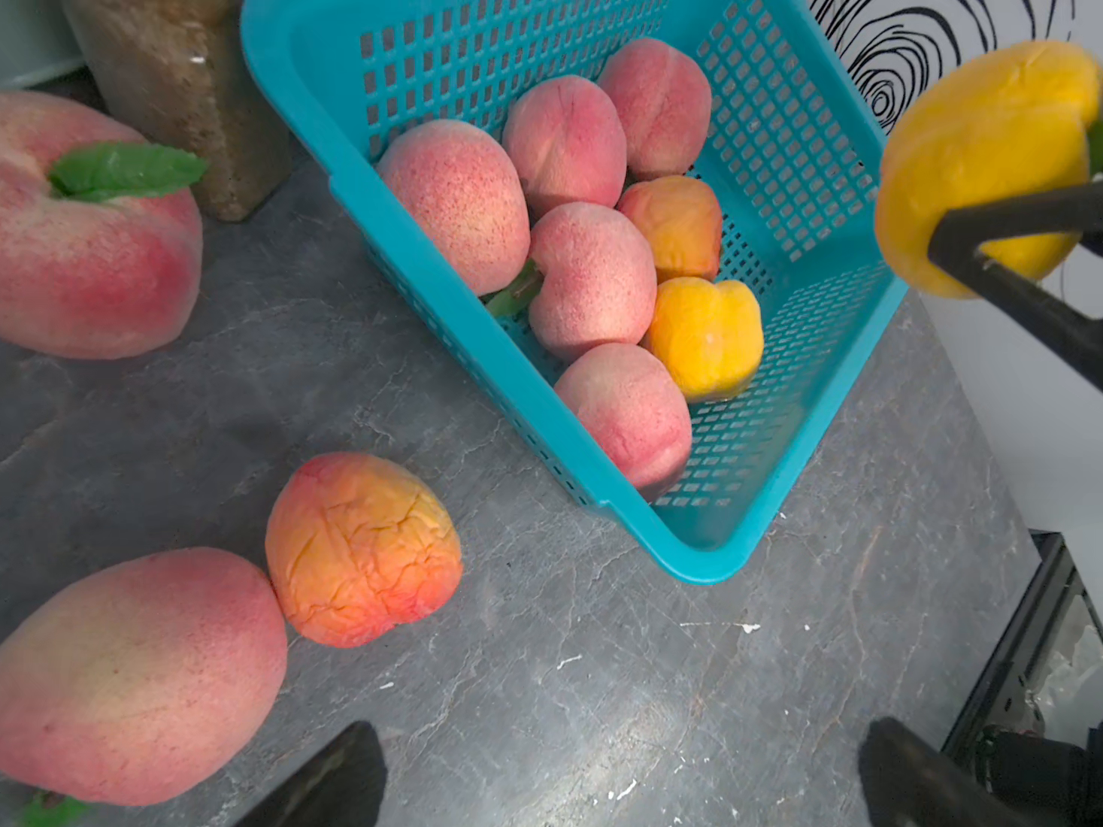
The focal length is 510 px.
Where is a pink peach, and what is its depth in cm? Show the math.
Location: (130, 679)
Opposite edges: (79, 580), (185, 791)
Apparent size = sqrt((185 - 79)^2 + (791 - 580)^2) = 236 px
Physical size: about 6.9 cm
Distance from the camera = focal length * physical size / apparent size = 510 * 6.9 / 236 = 14.9 cm
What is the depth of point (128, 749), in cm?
14.2
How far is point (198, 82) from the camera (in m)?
0.176
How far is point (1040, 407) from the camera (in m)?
0.561
